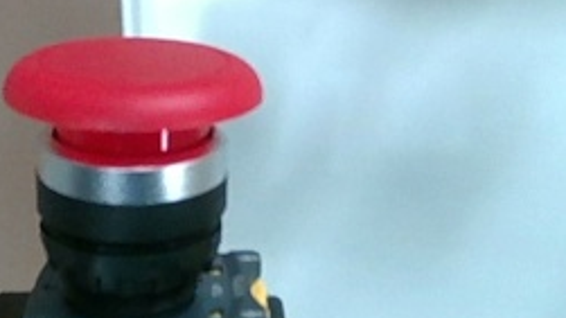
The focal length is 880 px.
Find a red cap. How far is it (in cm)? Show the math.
Location: (134, 84)
Edge pixels: (5, 101), (260, 101)
Size in pixels = 260 - 5 = 255 px
Real size ≈ 3.9 cm
Depth = focal length × real size / size in pixels = 880 × 3.9 / 255 = 13.5 cm
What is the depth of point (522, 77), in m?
0.250
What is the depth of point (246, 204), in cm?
27.2
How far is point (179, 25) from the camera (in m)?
0.250
